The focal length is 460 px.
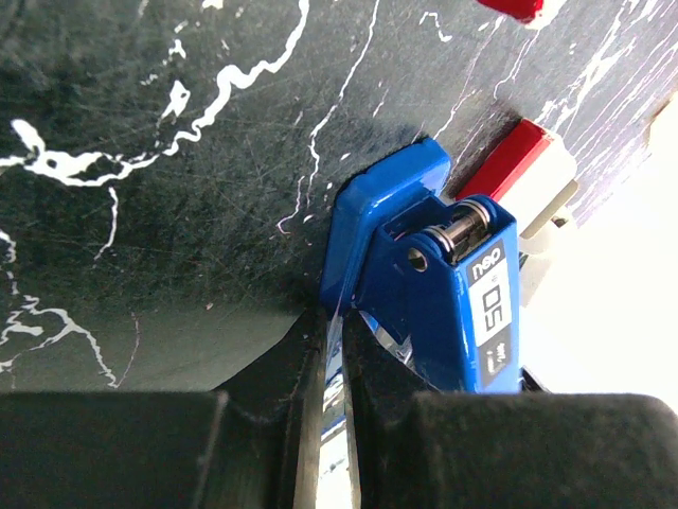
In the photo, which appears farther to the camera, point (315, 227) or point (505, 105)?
point (505, 105)

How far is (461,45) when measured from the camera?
0.095m

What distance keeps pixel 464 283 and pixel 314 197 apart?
3.7 cm

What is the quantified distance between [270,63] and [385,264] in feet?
0.197

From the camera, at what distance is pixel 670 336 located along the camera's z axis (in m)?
0.613

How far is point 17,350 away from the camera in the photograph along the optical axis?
0.235 feet

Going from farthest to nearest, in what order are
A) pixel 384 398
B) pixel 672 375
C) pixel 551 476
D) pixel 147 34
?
pixel 672 375
pixel 384 398
pixel 147 34
pixel 551 476

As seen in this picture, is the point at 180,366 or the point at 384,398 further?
the point at 180,366

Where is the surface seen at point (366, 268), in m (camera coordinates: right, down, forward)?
(0.007, 0.004, 0.120)

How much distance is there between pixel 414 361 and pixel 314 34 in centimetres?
8.8

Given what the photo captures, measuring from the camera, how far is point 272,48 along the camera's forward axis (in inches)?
2.49

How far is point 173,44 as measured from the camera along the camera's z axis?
53 millimetres

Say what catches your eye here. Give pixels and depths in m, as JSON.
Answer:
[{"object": "hinge", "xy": [427, 276], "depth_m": 0.103}, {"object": "small red-and-white box", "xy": [522, 175], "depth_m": 0.148}]

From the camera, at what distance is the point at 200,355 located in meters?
0.118

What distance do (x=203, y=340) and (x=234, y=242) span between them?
35 mm

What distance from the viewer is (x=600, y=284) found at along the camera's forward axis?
65.9 centimetres

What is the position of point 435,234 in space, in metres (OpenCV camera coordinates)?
(0.021, -0.004, 0.098)

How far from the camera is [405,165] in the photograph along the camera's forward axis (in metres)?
0.107
